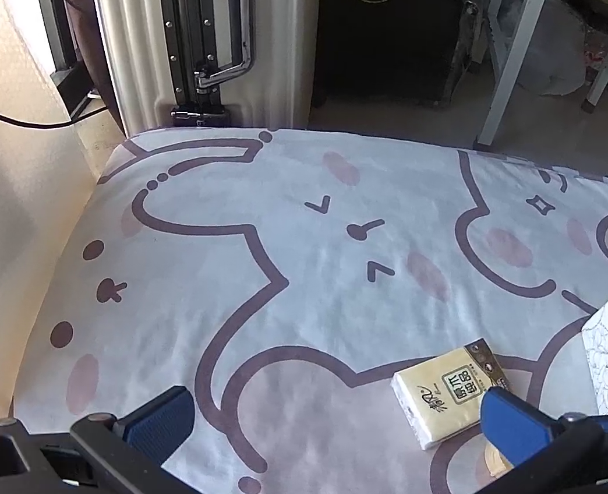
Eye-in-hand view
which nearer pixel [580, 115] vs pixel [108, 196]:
Pixel [108, 196]
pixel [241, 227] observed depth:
37.9cm
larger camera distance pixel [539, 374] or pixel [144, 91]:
Pixel [144, 91]
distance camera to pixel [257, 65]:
43.2cm
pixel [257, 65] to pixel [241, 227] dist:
18.3cm
